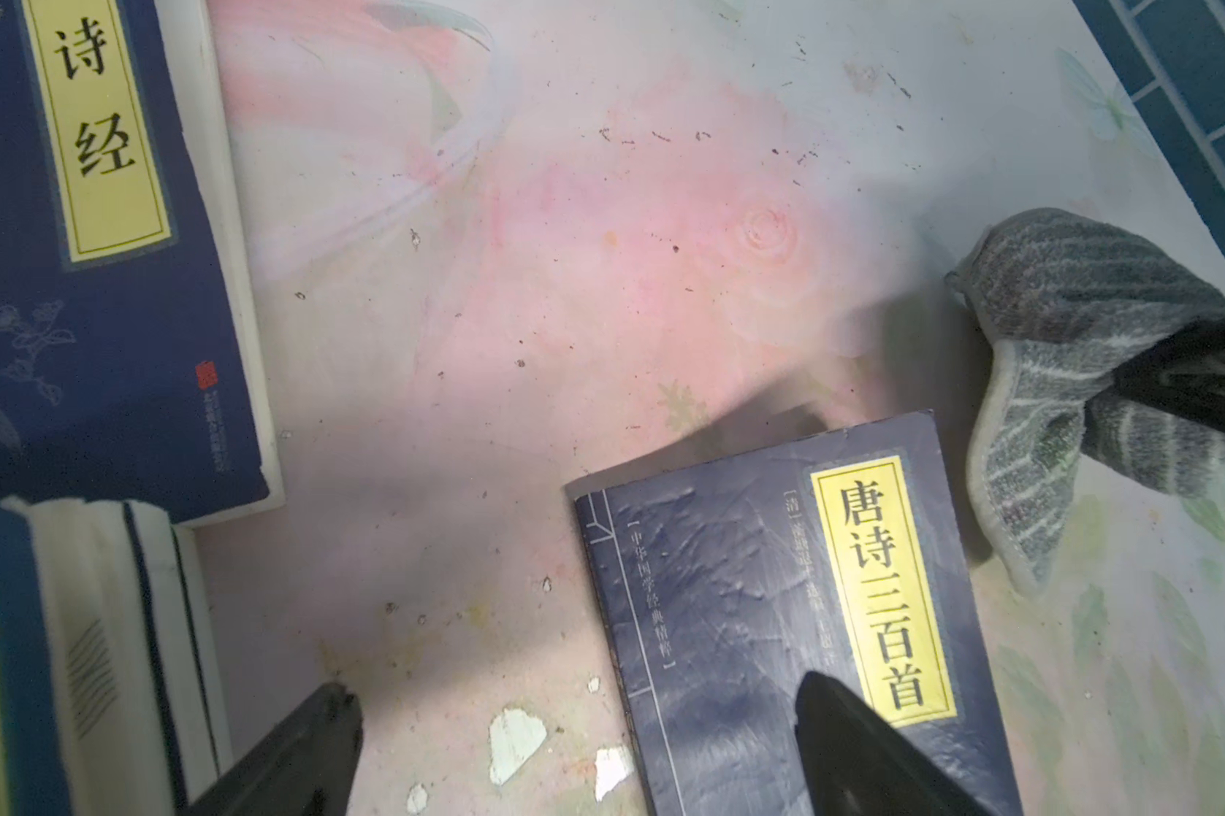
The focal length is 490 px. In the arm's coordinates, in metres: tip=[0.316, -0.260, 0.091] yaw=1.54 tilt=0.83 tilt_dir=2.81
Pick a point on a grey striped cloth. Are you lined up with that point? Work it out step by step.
Grey striped cloth: at (1075, 395)
Going straight down, the gripper lands at: (507, 640)
Gap right in the image ≈ 0.217 m
Gap up in the image ≈ 0.084 m
Image right, in the arm's axes = (cos(yaw), sin(yaw)) = (cos(1.54), sin(1.54)) = (0.031, 1.000)
Image up, in the arm's axes = (-sin(yaw), cos(yaw)) = (-1.000, 0.031)
Move = gap right * image right + gap up * image up = 0.217 * (0.031, 1.000) + 0.084 * (-1.000, 0.031) = (-0.077, 0.220) m
New position = tip + move = (0.316, -0.260) + (-0.077, 0.220) = (0.239, -0.040) m
Length of the move = sqrt((-0.077)^2 + 0.220^2) = 0.233 m
Lined up (within 0.02 m)? 0.233 >= 0.02, so no
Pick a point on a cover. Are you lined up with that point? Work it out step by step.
Cover: at (741, 623)
Going straight down, the gripper lands at: (507, 640)
Gap right in the image ≈ 0.077 m
Gap up in the image ≈ 0.004 m
Image right, in the arm's axes = (cos(yaw), sin(yaw)) = (cos(1.54), sin(1.54)) = (0.031, 1.000)
Image up, in the arm's axes = (-sin(yaw), cos(yaw)) = (-1.000, 0.031)
Move = gap right * image right + gap up * image up = 0.077 * (0.031, 1.000) + 0.004 * (-1.000, 0.031) = (-0.002, 0.077) m
New position = tip + move = (0.316, -0.260) + (-0.002, 0.077) = (0.314, -0.183) m
Length of the move = sqrt((-0.002)^2 + 0.077^2) = 0.077 m
Lined up (within 0.02 m)? 0.077 >= 0.02, so no
